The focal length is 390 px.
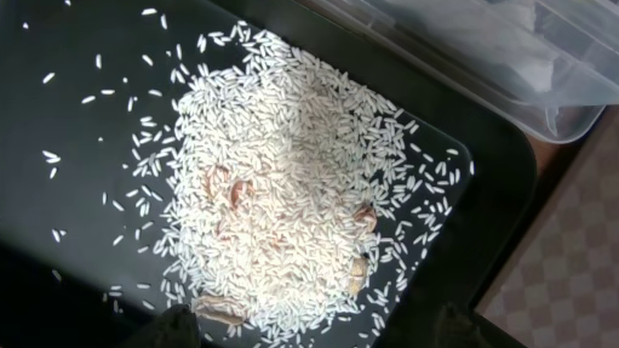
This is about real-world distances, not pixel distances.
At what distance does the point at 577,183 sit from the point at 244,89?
179 millimetres

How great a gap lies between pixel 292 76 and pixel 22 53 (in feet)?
0.430

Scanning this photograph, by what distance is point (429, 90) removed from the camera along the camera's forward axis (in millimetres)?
194

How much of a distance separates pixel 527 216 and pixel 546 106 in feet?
0.189

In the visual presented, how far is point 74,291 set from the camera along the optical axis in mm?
204

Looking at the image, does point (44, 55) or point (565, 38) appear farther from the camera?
point (44, 55)

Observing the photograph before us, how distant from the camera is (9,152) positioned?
0.644ft

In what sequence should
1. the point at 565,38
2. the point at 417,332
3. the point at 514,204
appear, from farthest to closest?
1. the point at 417,332
2. the point at 514,204
3. the point at 565,38

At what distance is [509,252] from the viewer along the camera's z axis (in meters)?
0.207

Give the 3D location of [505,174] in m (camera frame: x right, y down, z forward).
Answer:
(0.094, 0.000, 0.186)

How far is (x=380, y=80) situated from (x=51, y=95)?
16.2 cm

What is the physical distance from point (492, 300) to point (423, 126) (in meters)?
0.102

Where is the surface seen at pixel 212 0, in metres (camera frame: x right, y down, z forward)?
(-0.046, -0.083, 0.190)

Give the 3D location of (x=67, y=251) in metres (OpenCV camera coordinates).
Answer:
(-0.125, 0.040, 0.202)

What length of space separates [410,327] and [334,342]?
0.041 m

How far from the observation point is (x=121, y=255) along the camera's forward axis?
202 mm

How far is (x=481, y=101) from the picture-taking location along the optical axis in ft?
0.637

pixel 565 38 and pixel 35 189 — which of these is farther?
pixel 35 189

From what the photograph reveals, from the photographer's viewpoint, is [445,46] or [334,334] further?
[334,334]

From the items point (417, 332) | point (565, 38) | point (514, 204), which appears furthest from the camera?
point (417, 332)

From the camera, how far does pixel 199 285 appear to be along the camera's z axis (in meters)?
0.205

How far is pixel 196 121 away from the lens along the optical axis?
7.69 inches

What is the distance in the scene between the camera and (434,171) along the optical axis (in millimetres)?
202
